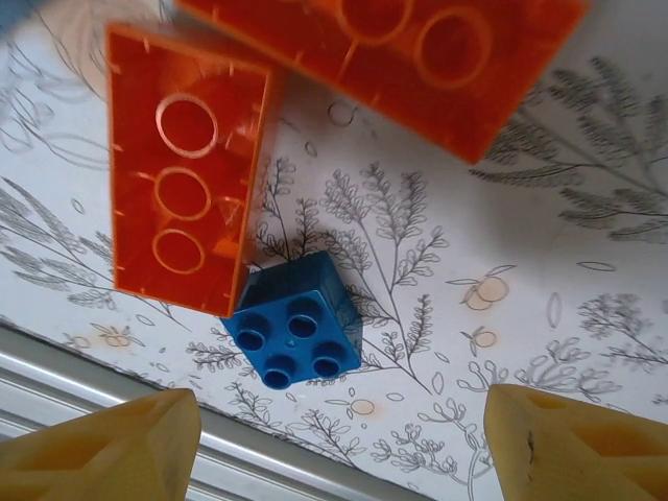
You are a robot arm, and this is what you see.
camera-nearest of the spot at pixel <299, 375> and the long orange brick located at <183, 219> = The long orange brick located at <183, 219>
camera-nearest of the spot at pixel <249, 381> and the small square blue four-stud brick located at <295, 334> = The small square blue four-stud brick located at <295, 334>
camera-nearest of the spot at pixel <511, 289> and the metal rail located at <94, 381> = The spot at pixel <511, 289>
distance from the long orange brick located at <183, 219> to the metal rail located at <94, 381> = 10.2 cm
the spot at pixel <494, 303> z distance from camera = 12.7 cm
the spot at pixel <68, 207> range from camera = 12.1 cm
